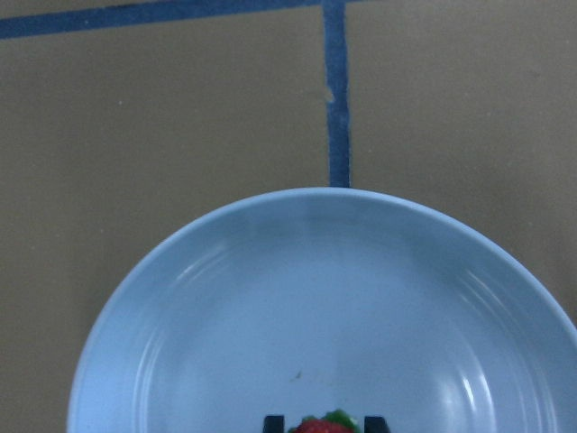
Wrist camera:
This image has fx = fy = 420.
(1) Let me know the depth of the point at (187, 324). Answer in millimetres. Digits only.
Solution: 174
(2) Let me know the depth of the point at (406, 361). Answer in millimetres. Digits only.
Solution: 169
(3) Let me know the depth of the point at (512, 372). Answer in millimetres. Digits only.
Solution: 158
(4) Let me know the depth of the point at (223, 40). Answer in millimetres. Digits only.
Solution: 180
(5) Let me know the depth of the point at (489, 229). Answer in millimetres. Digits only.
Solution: 168
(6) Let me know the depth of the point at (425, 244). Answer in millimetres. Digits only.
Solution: 158
